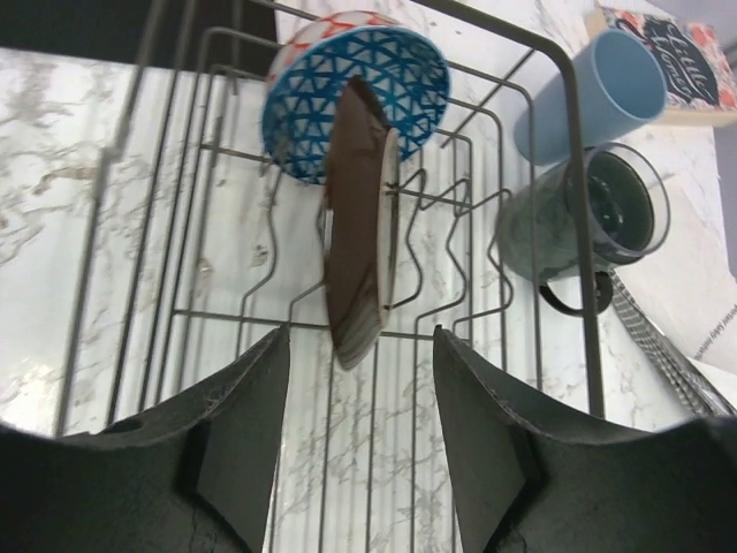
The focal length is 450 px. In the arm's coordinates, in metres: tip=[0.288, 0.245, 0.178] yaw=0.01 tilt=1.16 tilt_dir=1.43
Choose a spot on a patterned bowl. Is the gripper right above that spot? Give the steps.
Patterned bowl: pixel (343, 45)
Where the gripper would land: (278, 371)
Gap right in the image ≈ 0.006 m
Gap up in the image ≈ 0.158 m
Image right, in the arm's axes = (cos(yaw), sin(yaw)) = (cos(0.01), sin(0.01)) = (1.000, 0.010)
Image up, in the arm's axes = (-sin(yaw), cos(yaw)) = (-0.010, 1.000)
Move = gap right · image right + gap up · image up = 0.006 · (1.000, 0.010) + 0.158 · (-0.010, 1.000) = (0.004, 0.158) m
New position = tip + move = (0.288, 0.245) + (0.004, 0.158) = (0.292, 0.403) m
Length of the move = √(0.004² + 0.158²) = 0.158 m
Lined up (within 0.02 m)? 0.158 ≥ 0.02, so no
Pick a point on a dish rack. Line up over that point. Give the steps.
Dish rack: pixel (188, 189)
Where the gripper would land: (278, 371)
Gap right in the image ≈ -0.068 m
Gap up in the image ≈ 0.119 m
Image right, in the arm's axes = (cos(yaw), sin(yaw)) = (cos(0.01), sin(0.01)) = (1.000, 0.010)
Image up, in the arm's axes = (-sin(yaw), cos(yaw)) = (-0.010, 1.000)
Move = gap right · image right + gap up · image up = -0.068 · (1.000, 0.010) + 0.119 · (-0.010, 1.000) = (-0.069, 0.118) m
New position = tip + move = (0.288, 0.245) + (-0.069, 0.118) = (0.219, 0.363) m
Length of the move = √((-0.069)² + 0.118²) = 0.137 m
Lined up already (within 0.02 m)? 0.137 ≥ 0.02, so no
